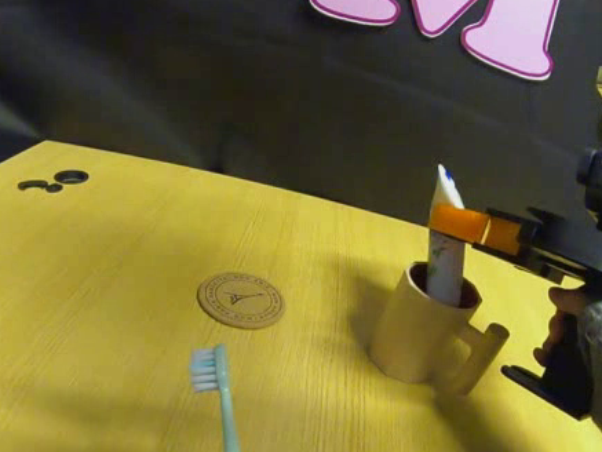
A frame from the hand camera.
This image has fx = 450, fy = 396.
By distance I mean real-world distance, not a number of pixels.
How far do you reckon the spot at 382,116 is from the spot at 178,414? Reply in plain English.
Straight line: 20.7 inches.
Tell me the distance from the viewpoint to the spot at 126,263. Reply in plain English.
18.0 inches.
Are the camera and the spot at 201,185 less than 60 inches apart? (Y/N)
Y
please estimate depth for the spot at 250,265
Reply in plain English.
It's roughly 20.3 inches from the lens.
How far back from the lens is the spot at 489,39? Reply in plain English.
Close to 21.1 inches.
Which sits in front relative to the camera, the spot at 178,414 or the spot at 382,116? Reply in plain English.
Closer: the spot at 178,414
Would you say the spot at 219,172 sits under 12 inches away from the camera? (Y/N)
N
